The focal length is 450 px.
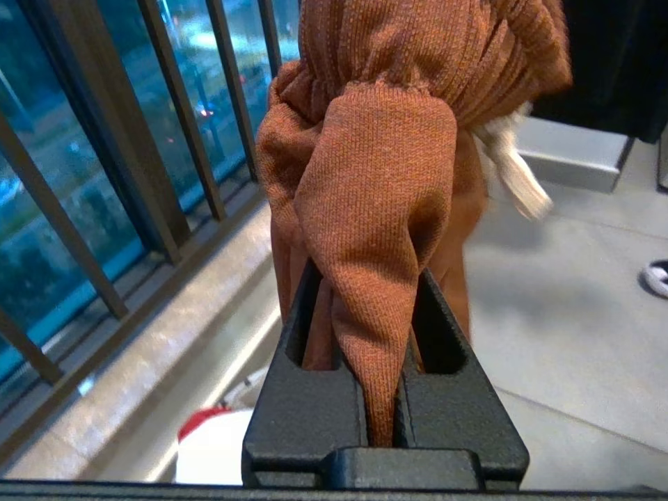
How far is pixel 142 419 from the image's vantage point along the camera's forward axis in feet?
2.212

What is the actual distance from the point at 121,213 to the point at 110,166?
90mm

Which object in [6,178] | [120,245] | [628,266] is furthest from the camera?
[628,266]

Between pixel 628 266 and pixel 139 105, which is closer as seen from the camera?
pixel 139 105

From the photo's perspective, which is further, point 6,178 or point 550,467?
point 550,467

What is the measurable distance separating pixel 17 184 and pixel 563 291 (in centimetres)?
115.6

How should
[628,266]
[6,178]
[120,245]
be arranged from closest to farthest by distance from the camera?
[6,178]
[120,245]
[628,266]

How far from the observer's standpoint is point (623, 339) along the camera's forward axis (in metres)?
1.039

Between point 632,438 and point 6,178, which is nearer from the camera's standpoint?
point 6,178

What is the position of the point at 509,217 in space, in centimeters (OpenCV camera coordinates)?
(51.6, -9.7, 136.1)

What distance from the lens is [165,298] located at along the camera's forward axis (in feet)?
2.561

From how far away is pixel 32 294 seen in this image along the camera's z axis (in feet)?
2.046

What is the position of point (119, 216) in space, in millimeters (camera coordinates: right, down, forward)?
(-359, -56, 746)

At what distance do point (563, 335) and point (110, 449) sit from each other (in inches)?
37.54

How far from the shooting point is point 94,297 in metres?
0.724

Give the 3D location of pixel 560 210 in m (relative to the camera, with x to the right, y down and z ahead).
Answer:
(0.666, -0.117, 1.357)

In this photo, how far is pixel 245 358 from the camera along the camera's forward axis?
926mm

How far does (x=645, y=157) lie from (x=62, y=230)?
1.679 m

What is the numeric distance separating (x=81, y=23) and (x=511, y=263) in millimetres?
1084

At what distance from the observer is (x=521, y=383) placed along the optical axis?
98.2cm

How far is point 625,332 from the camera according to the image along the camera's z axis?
1.047 meters

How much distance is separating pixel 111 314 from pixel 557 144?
135.6 centimetres

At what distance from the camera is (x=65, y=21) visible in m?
0.568
